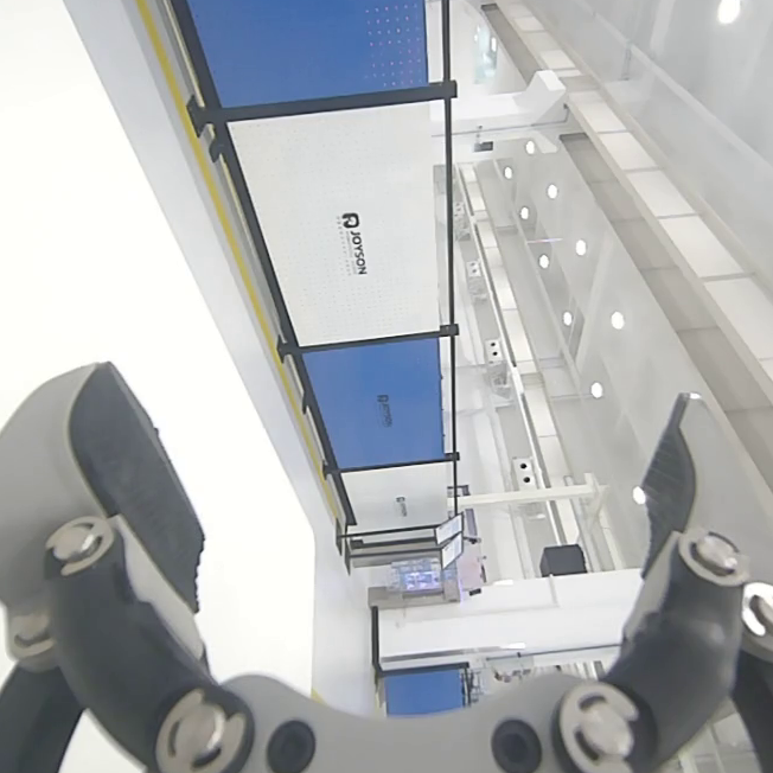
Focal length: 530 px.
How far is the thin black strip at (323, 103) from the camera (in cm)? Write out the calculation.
Real size ≈ 98.5 cm
Endpoints: (206, 118), (456, 87)
Apparent size = √((456 - 206)² + (118 - 87)²) = 252 px
Distance = focal length × real size / apparent size = 530 × 98.5 / 252 = 207.2 cm
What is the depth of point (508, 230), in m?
7.41
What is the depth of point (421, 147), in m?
2.18
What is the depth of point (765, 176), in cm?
420.1
